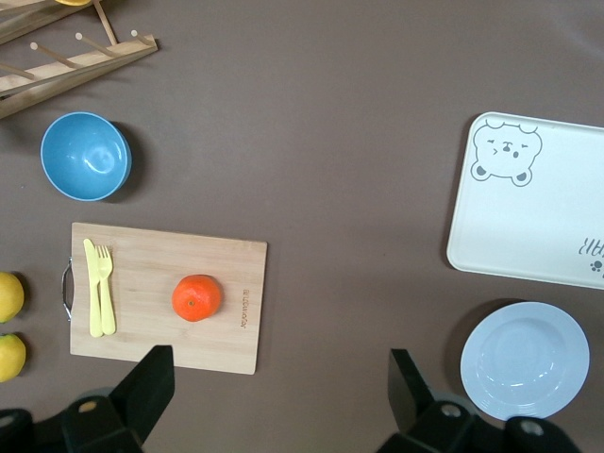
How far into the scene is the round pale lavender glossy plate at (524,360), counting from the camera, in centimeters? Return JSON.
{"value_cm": 64.5}
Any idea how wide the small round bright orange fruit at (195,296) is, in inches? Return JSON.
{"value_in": 3.1}
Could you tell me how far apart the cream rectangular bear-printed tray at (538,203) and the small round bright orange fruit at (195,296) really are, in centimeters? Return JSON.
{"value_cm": 58.3}
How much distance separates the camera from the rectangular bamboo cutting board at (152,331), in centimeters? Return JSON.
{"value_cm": 63.8}
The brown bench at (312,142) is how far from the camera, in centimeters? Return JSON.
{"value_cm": 60.2}
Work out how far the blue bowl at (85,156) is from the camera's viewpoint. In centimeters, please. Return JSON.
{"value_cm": 59.2}
